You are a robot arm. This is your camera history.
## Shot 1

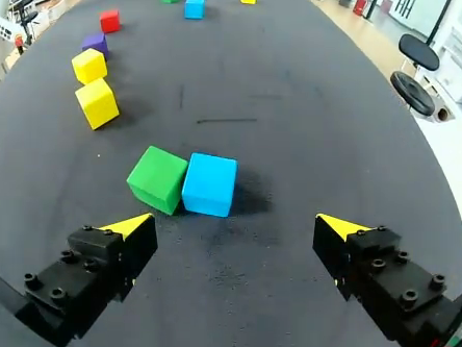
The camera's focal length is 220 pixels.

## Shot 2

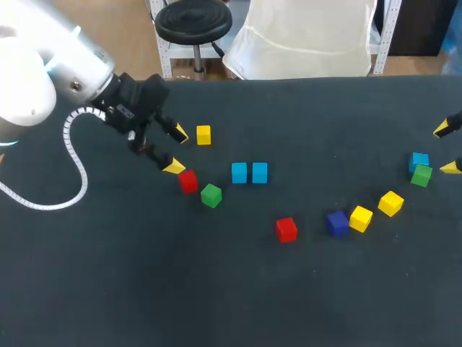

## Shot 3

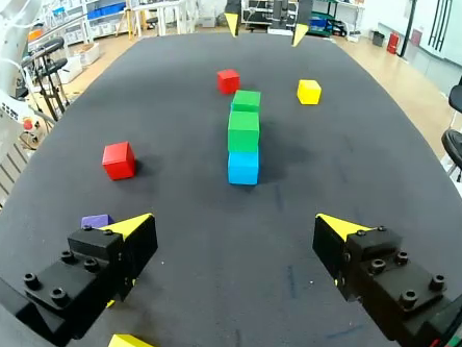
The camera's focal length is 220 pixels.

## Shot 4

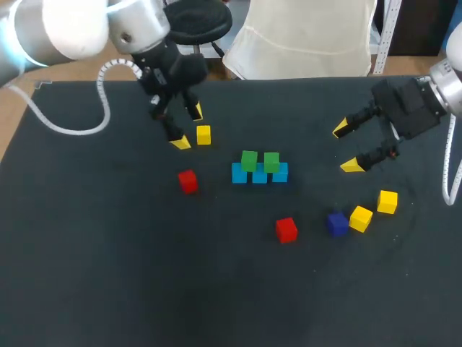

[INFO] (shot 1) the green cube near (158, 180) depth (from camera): 0.13 meters
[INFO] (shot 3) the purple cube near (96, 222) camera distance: 0.17 meters
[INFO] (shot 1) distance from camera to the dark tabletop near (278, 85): 0.23 meters
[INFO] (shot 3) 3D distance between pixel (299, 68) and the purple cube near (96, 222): 0.47 meters
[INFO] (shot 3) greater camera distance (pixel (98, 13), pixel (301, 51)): pixel (98, 13)
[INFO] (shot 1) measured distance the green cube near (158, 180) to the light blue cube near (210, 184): 0.03 meters
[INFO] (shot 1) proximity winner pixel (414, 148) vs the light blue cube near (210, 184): the light blue cube near (210, 184)
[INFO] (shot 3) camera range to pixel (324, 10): 2.94 meters
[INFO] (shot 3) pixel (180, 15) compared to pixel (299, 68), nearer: pixel (299, 68)
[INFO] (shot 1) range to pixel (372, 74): 0.29 meters
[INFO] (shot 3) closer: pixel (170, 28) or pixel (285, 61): pixel (285, 61)
